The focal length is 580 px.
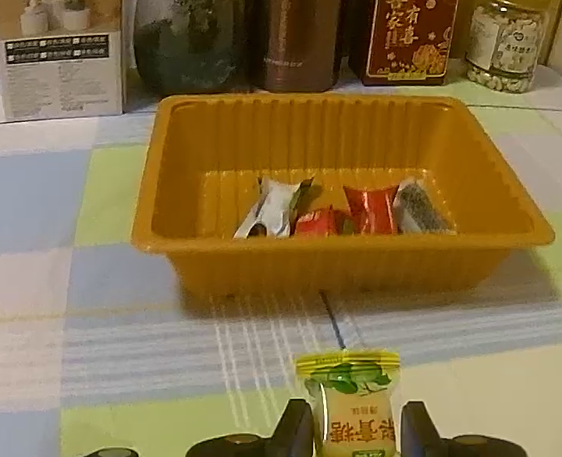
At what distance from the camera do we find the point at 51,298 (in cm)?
38.3

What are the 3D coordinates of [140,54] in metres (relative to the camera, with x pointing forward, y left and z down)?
(0.610, 0.157, -0.191)

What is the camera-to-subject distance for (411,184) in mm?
454

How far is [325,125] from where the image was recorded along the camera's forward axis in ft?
1.68

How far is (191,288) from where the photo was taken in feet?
1.27

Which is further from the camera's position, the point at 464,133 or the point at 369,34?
the point at 369,34

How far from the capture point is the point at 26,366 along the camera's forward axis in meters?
0.34

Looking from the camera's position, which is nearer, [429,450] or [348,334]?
[429,450]

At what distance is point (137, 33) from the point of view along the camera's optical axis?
1.969 feet

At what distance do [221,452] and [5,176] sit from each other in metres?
0.48

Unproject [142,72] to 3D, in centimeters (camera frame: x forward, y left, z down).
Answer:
(62.2, 15.6, -17.3)

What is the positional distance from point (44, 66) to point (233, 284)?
1.105 ft

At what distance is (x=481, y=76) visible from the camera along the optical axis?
2.331 feet

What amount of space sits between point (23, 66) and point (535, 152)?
1.798 ft

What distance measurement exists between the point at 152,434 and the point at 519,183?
1.019 feet

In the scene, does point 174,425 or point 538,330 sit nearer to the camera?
point 174,425

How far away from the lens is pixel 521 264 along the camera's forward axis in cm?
43.7

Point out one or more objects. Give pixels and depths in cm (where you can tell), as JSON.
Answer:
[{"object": "dark glass jar", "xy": [192, 12]}, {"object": "white box", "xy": [63, 28], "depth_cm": 52.9}, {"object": "red packet", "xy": [414, 16], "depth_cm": 63.6}, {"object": "yellow-and-green wrapped candy", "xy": [352, 419], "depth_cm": 15.2}, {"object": "orange plastic tray", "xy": [188, 184]}, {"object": "brown canister", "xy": [301, 5], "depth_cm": 59.9}]
